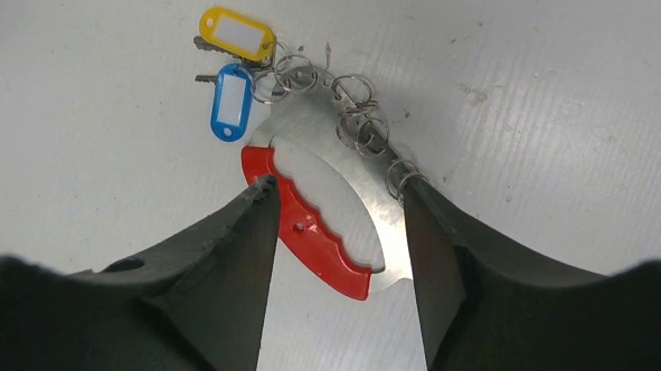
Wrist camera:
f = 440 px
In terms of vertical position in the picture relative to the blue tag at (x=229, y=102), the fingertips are further down.
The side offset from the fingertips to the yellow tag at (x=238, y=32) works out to 6.2 cm to the left.
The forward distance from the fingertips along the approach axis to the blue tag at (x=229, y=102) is 10.2 cm.
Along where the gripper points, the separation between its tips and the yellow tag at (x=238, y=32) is 12.8 cm.
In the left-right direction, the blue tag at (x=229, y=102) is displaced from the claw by 7.0 cm to the left.
